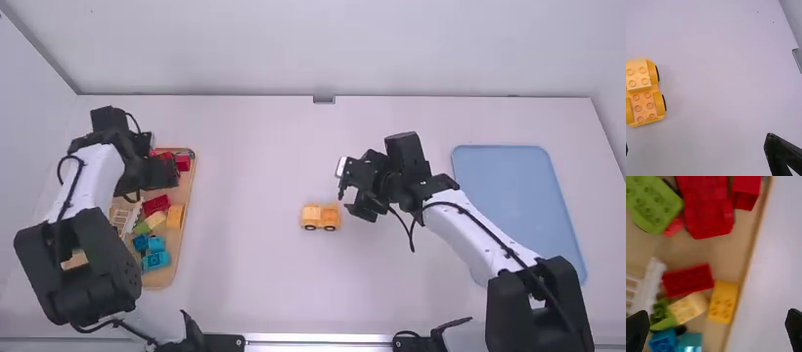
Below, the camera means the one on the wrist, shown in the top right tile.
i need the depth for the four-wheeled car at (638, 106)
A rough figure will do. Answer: Close to 8 inches.
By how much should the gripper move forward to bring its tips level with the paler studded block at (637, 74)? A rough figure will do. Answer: That'd be 4 inches.
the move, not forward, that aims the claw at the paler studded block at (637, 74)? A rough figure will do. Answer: Just 3 inches left and 0 inches up.
